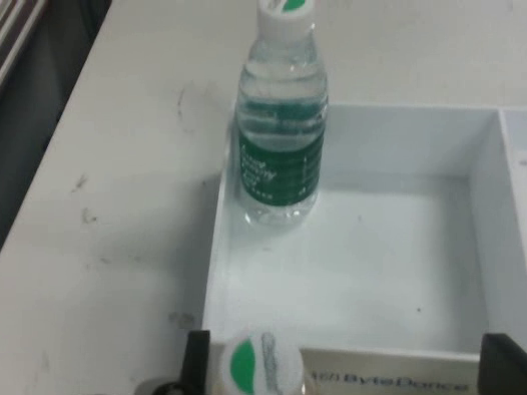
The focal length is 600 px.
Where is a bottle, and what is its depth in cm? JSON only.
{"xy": [282, 104], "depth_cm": 37.9}
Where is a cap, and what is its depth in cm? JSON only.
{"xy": [286, 20], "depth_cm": 33.5}
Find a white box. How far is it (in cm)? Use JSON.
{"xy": [424, 251], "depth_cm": 46.6}
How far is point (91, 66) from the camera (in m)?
0.596
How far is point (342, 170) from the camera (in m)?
0.508
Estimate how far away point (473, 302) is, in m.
0.441
